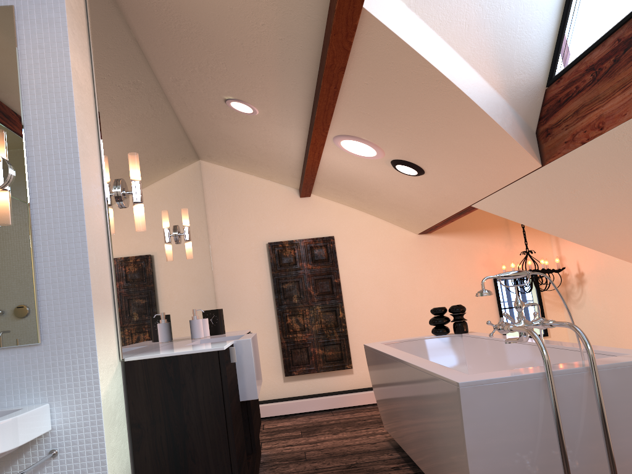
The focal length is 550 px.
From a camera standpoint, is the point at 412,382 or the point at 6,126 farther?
the point at 412,382

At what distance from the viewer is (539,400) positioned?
1.88 metres

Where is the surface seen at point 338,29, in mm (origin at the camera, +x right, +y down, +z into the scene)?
(90, -921, 2194)

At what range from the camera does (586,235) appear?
10.0 feet

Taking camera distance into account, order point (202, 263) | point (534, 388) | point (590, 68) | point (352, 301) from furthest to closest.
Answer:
point (352, 301)
point (202, 263)
point (590, 68)
point (534, 388)

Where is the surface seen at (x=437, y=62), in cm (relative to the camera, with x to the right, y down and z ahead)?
(53, -85, 237)

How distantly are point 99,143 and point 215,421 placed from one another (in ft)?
3.73

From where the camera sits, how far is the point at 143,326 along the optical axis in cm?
234

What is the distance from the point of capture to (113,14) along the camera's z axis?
256cm

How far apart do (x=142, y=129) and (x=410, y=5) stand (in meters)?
1.47

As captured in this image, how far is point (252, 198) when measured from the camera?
17.6 feet

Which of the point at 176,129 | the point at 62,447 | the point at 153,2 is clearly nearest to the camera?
the point at 62,447

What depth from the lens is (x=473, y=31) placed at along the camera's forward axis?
2.46 m

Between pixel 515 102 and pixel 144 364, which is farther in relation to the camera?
pixel 515 102

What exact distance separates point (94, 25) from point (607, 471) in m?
2.59

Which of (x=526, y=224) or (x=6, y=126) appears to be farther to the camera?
(x=526, y=224)

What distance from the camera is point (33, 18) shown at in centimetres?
190

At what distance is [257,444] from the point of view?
3.15 meters

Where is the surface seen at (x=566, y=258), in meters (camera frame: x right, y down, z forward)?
(2.41, 0.00, 5.27)

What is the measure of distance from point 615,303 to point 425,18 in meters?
3.34

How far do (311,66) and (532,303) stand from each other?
154 centimetres

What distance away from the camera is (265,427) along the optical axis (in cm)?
462

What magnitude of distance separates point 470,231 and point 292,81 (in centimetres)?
310
